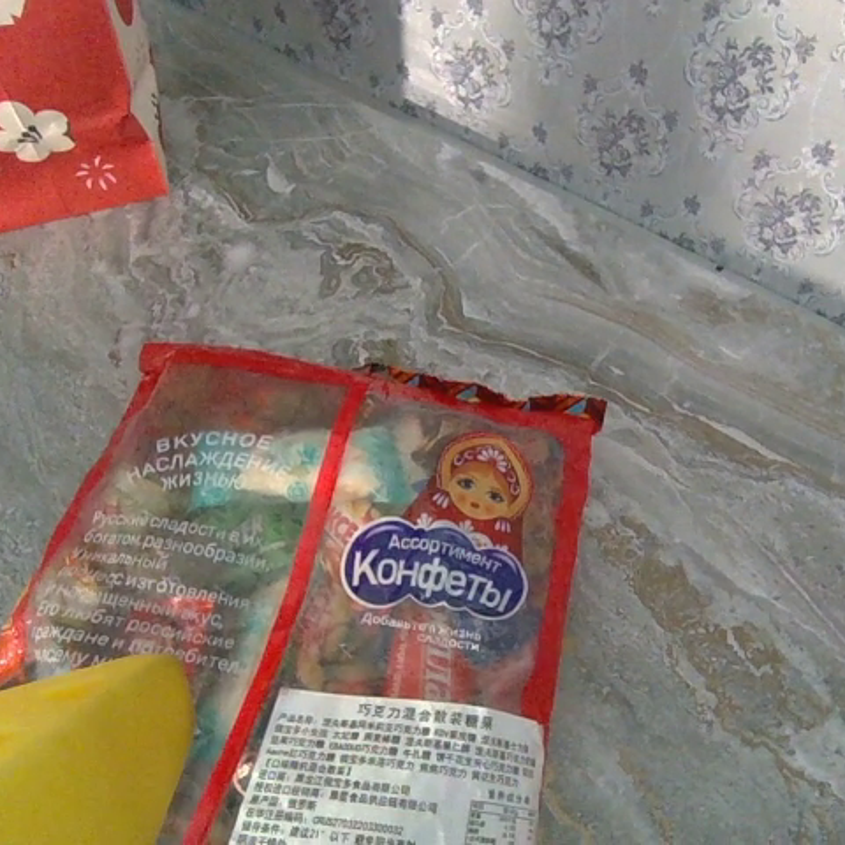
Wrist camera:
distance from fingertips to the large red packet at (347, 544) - 7 inches
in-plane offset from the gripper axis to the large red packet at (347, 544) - 3 inches to the left / 3 inches down
